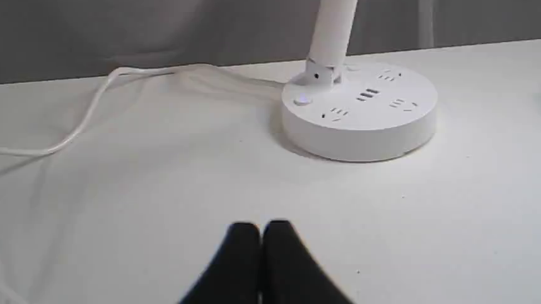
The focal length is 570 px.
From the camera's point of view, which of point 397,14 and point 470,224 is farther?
point 397,14

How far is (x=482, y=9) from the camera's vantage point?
4.138 ft

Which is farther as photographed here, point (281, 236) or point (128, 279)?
point (128, 279)

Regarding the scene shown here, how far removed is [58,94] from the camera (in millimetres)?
652

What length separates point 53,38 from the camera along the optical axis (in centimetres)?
132.1

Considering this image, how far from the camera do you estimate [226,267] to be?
9.5cm

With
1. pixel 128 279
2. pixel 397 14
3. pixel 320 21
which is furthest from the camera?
pixel 397 14

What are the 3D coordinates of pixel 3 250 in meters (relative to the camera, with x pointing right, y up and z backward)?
(-0.200, -0.074, -0.425)

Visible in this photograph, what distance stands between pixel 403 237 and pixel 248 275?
0.34 meters

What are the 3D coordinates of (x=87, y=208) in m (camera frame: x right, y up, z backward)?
(-0.149, -0.046, -0.462)

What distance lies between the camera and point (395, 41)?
1.31 meters

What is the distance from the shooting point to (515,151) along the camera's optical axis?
1.616 ft

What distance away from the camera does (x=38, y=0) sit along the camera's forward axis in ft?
4.17

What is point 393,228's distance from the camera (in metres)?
0.42

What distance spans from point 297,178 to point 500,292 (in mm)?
180

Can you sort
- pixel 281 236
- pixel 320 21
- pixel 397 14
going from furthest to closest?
1. pixel 397 14
2. pixel 320 21
3. pixel 281 236

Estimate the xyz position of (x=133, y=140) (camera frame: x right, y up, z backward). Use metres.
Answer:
(-0.134, 0.011, -0.551)

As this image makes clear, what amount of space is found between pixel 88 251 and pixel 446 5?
3.512ft

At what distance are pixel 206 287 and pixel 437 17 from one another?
129.2 cm

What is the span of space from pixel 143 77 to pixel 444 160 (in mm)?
367

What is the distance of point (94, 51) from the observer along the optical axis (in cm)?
134.8

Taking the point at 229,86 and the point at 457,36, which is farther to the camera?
the point at 457,36

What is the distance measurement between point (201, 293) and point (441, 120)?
48.9 centimetres
